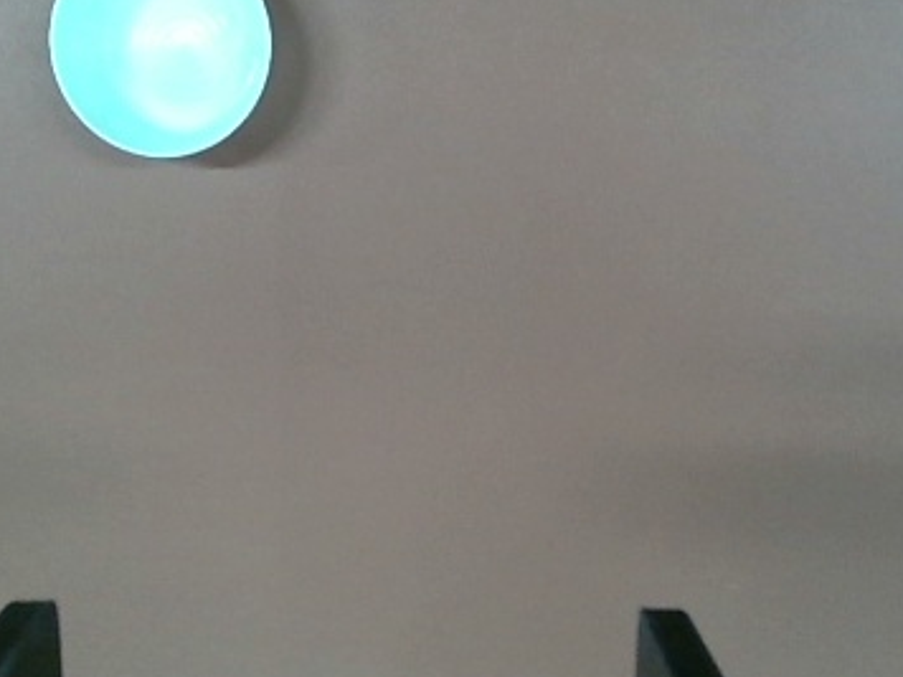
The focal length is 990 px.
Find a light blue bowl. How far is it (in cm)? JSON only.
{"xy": [158, 21], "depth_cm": 55.5}
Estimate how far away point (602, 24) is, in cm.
54.6
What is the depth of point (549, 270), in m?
0.568
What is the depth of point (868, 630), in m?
0.589
